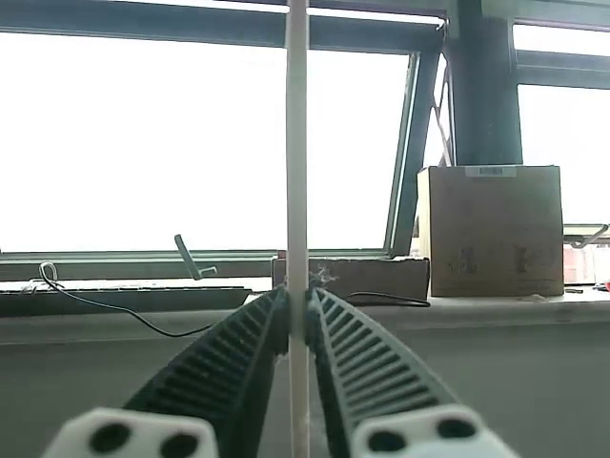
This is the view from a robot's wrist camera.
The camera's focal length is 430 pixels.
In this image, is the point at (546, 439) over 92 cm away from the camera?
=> nope
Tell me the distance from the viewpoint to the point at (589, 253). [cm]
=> That's 103.3 cm.
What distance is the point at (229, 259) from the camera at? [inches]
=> 33.6 in from the camera.
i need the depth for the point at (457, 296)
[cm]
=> Around 58.7 cm.
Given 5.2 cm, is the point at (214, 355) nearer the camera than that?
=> nope
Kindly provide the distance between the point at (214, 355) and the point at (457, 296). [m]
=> Estimated: 0.541 m.
